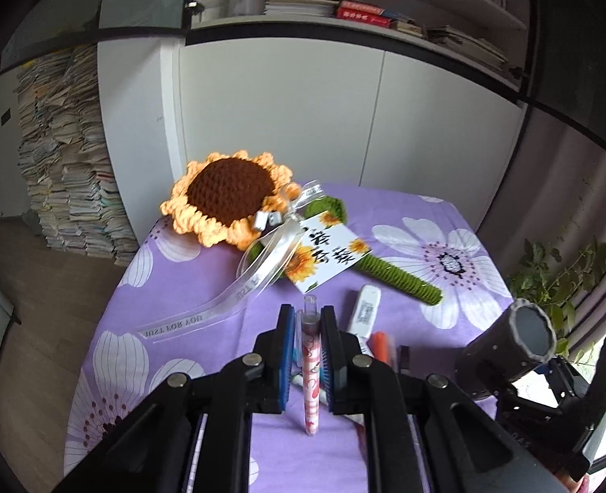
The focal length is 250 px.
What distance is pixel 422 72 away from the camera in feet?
1.524

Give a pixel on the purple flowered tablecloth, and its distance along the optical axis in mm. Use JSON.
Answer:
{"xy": [213, 294], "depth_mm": 269}

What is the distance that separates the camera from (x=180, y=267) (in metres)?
0.294

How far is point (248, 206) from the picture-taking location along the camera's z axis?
31.7 centimetres

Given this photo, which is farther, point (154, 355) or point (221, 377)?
point (154, 355)

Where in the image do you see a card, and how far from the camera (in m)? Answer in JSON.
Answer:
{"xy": [329, 249], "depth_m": 0.295}

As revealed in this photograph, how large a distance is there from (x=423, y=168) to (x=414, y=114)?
0.581 ft

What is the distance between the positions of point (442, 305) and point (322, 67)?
1.851ft

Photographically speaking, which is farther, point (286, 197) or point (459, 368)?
point (286, 197)

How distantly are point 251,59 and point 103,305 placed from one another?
41.94 inches

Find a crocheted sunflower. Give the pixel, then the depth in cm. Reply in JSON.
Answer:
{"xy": [229, 197], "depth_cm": 30.8}

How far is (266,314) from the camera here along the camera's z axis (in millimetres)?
255

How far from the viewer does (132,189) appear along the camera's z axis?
2.048 feet

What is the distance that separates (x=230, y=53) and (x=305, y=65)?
188 millimetres

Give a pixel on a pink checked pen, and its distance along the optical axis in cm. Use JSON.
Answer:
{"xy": [310, 374], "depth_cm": 12.1}

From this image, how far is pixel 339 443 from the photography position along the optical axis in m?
0.158

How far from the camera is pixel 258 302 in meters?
0.265

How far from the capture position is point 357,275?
30.7cm

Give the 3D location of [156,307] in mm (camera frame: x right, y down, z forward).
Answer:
(-171, 70, 244)

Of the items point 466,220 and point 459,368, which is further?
point 466,220

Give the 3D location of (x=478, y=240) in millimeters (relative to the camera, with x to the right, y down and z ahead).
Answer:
(333, -13, 383)
